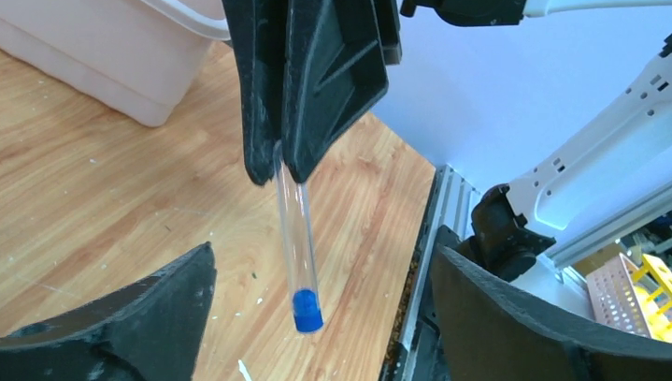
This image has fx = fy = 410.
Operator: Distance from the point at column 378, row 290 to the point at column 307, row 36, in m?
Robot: 0.356 metres
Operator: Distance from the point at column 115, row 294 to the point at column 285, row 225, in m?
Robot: 0.083 metres
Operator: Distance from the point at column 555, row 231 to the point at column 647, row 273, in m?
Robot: 0.513 metres
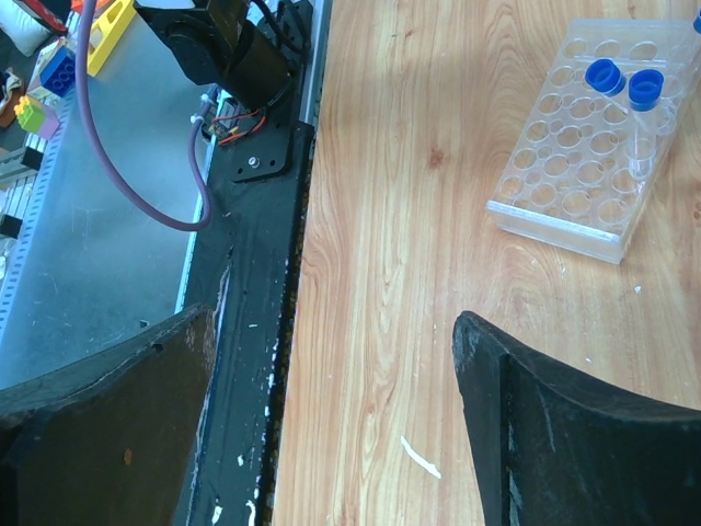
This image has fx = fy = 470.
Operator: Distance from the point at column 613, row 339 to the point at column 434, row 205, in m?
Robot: 0.145 metres
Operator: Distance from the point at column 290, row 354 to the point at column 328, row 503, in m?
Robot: 0.109 metres
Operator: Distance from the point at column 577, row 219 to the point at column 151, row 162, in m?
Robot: 0.475 metres
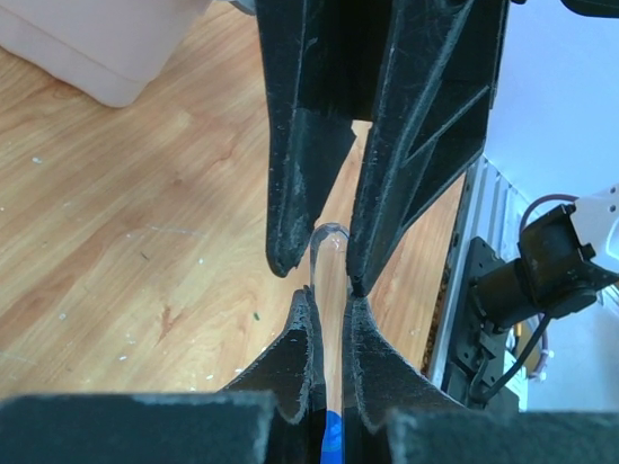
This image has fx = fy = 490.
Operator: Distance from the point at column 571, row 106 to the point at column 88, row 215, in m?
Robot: 0.645 metres
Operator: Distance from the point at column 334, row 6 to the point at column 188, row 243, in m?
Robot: 0.237 metres
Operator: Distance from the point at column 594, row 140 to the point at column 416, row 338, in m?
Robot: 0.464 metres
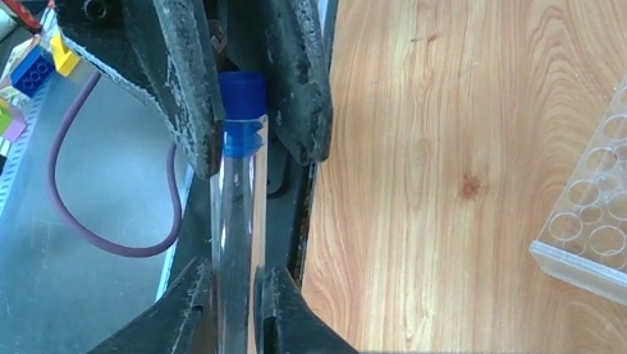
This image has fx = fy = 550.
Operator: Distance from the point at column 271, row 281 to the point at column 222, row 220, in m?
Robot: 0.018 metres
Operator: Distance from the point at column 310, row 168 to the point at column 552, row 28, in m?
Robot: 0.190 metres
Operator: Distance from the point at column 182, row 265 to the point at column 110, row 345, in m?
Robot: 0.372 metres
